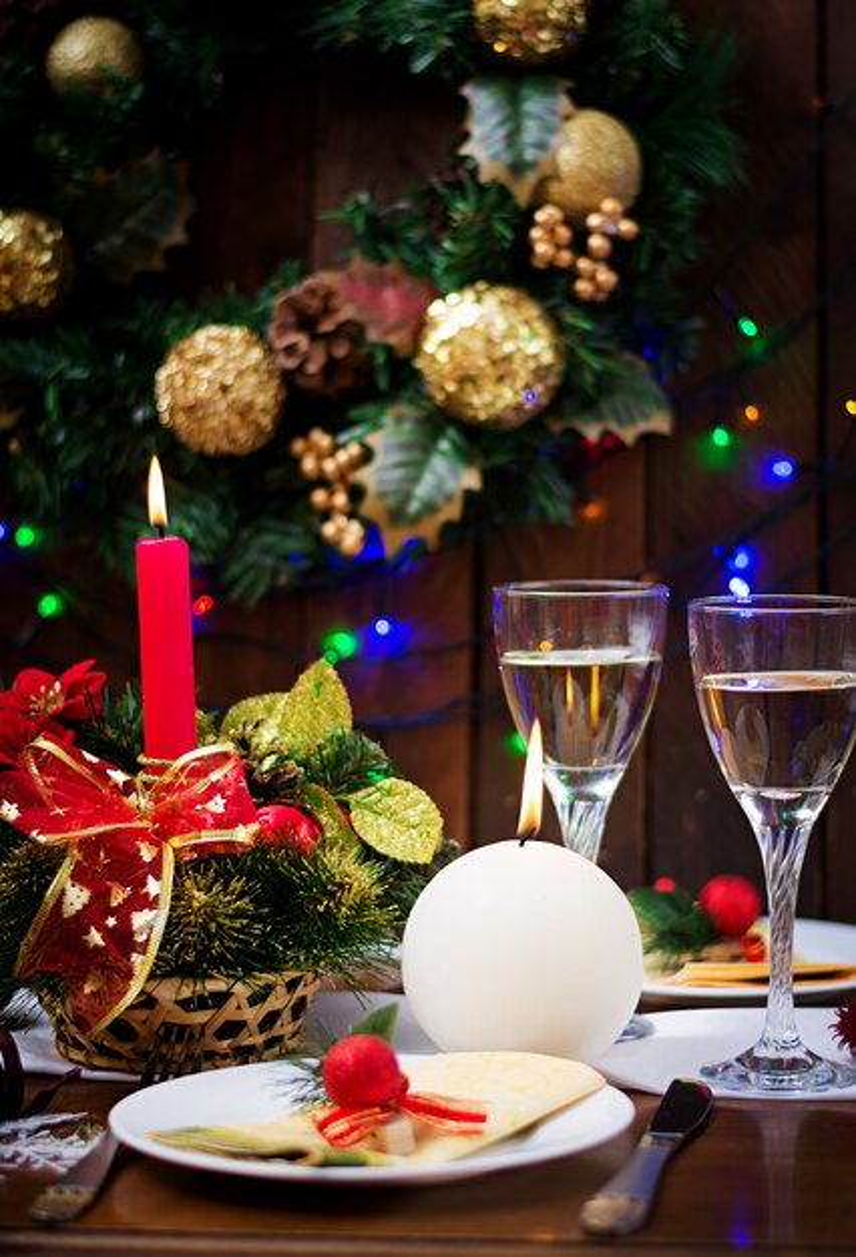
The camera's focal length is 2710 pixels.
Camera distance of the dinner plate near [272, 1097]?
Around 1.21 meters.
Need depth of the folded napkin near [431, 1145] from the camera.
Around 1.13 meters.
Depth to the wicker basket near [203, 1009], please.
Around 1.30 meters.
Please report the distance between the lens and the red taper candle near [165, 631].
Around 1.35 meters.
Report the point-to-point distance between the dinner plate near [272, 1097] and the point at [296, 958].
Around 0.11 meters.
